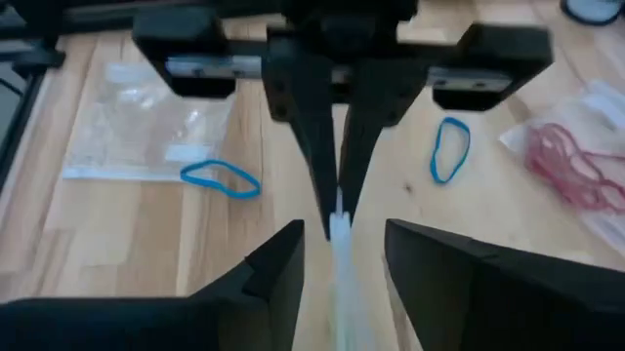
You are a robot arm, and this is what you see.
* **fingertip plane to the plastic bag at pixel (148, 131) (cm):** 24
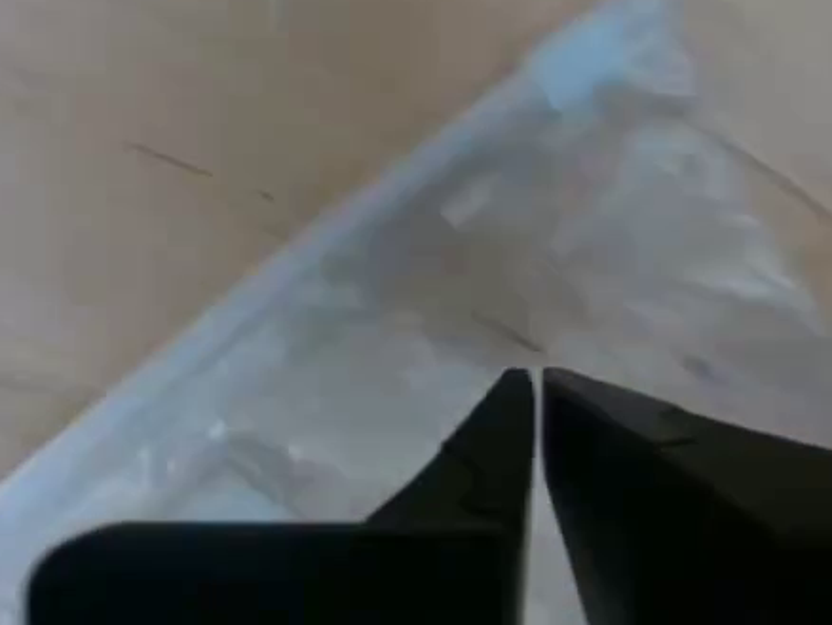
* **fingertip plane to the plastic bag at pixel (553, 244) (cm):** 1
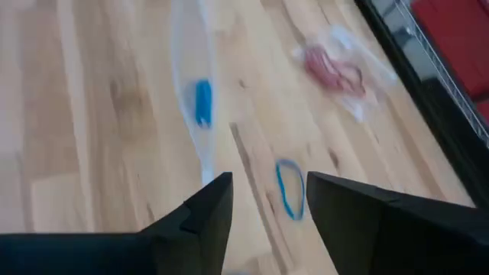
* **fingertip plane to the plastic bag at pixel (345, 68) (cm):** 36
